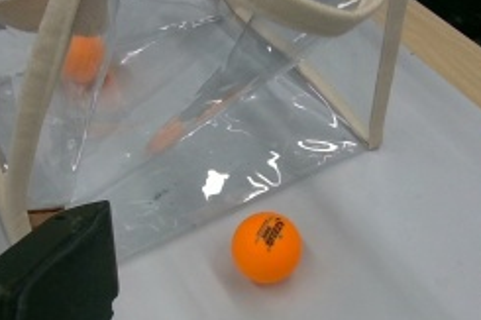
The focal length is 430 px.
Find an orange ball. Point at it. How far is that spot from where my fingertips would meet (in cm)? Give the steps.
Where the fingertips would meet: at (300, 218), depth ≈ 11.2 cm
Orange ball: at (266, 238), depth ≈ 22.6 cm
Forward = object depth − fingertip depth = 22.6 − 11.2 = 11.4 cm
Right of the fingertips ≈ -0.9 cm
Down from the fingertips ≈ 1.7 cm
Straight-line distance = √(forward² + right² + down²) = √(11.4² + (-0.9)² + 1.7²) = 11.6 cm
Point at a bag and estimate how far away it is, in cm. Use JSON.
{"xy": [169, 81], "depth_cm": 35.2}
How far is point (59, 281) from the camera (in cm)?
6.8
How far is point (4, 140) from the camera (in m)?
0.30
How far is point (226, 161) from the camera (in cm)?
30.6
